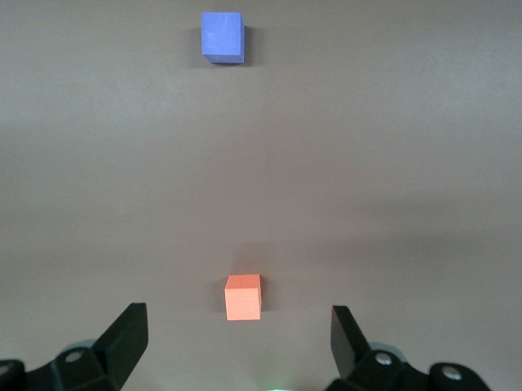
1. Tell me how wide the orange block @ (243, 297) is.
approximately 6.6 centimetres
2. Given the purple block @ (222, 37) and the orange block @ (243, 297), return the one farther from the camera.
the orange block
